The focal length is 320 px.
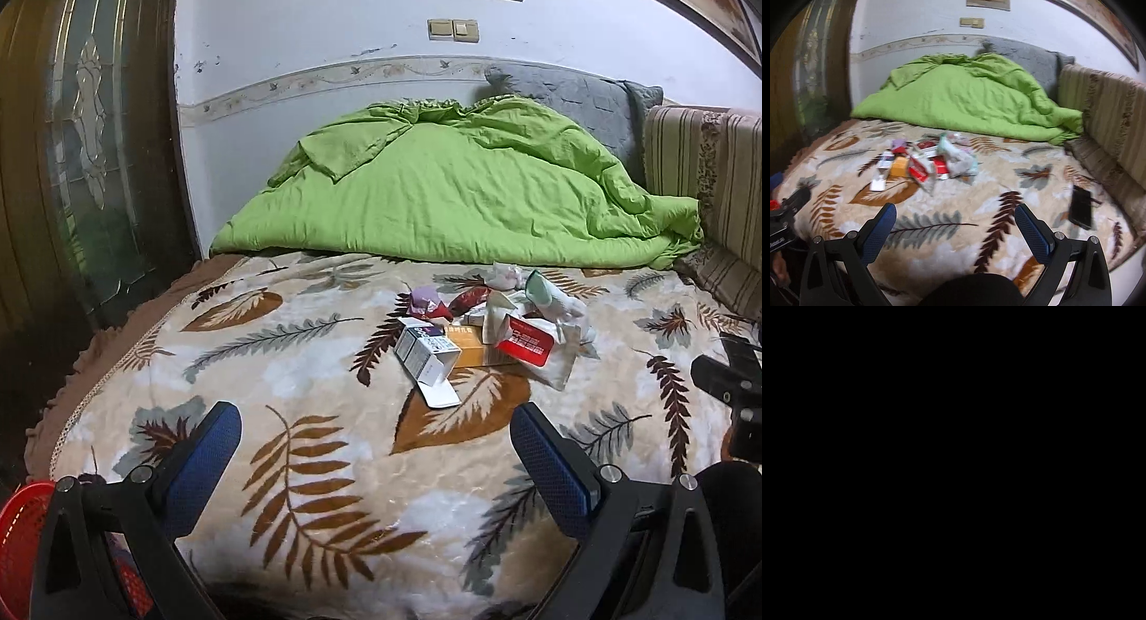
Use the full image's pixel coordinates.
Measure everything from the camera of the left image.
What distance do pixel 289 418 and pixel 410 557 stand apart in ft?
0.545

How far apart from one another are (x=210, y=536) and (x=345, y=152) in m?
0.786

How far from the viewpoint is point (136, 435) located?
0.250 metres

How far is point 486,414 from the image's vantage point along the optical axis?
27.6cm

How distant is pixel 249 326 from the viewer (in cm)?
44.7

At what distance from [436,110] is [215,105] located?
0.819 meters

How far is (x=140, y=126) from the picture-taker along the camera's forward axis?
708mm

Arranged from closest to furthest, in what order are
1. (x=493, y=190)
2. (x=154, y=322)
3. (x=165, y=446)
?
(x=165, y=446) → (x=154, y=322) → (x=493, y=190)

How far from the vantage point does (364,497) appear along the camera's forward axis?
211 mm

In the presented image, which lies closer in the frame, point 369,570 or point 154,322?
point 369,570

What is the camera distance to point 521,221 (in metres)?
0.655

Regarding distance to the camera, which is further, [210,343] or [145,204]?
[145,204]

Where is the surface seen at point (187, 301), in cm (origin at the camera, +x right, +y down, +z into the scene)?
(-37.1, -1.7, 53.3)

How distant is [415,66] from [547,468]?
1.127 metres

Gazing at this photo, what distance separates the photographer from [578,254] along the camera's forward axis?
0.586m

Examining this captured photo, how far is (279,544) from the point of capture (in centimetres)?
18.1

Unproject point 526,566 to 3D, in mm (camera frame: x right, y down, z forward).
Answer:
(103, 178, 153)
